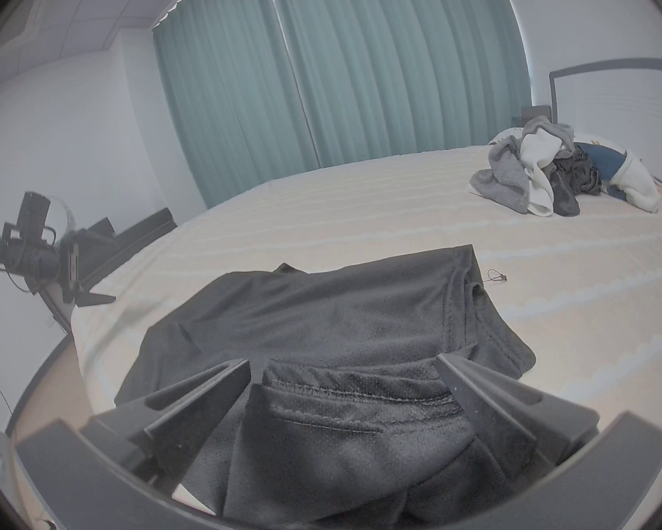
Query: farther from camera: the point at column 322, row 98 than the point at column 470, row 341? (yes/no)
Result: Yes
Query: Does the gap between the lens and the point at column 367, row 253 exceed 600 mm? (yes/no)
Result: No
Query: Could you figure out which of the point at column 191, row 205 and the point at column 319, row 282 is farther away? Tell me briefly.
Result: Farther: the point at column 191, row 205
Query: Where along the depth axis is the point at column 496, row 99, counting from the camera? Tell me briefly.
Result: 896 mm or so.
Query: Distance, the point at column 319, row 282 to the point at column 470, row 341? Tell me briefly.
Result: About 121 mm.
